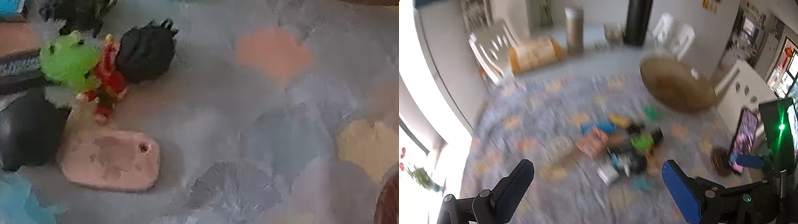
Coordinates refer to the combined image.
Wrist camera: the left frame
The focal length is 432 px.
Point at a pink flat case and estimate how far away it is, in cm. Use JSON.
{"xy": [110, 158], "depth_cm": 24.3}
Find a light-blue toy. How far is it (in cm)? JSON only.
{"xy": [24, 208], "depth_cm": 22.3}
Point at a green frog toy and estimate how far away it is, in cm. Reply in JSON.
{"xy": [67, 63], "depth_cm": 22.7}
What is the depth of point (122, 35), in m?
0.253
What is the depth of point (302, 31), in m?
0.289
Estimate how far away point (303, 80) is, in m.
0.274
